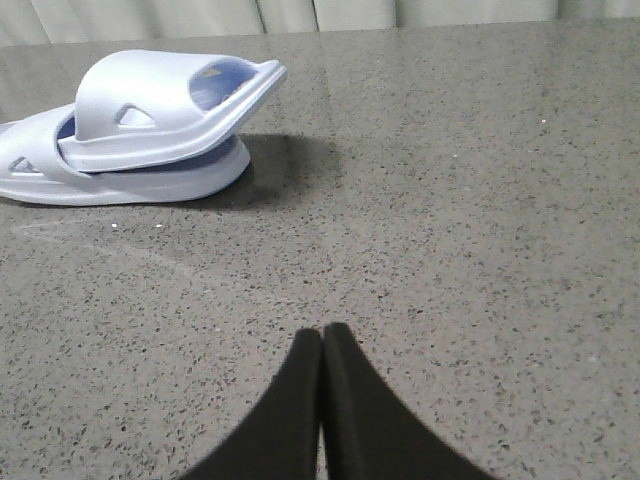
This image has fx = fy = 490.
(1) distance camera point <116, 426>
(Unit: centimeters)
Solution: 23.1 cm
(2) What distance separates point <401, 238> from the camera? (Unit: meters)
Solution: 0.296 m
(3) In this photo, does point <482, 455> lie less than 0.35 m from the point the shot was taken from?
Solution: yes
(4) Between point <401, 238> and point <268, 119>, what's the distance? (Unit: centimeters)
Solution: 20.9 cm
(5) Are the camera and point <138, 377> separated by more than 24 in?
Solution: no
